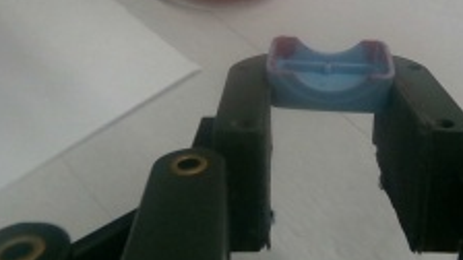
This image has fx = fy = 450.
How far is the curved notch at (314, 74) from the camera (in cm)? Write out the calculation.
Real size ≈ 2.3 cm
Endpoints: (267, 73), (393, 77)
Size in pixels = √((393 − 267)² + (77 − 73)²) = 126 px
Depth = focal length × real size ÷ size in pixels = 450 × 2.3 ÷ 126 = 8.2 cm
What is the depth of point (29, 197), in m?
0.14
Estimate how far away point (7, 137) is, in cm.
15.4
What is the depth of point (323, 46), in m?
0.21
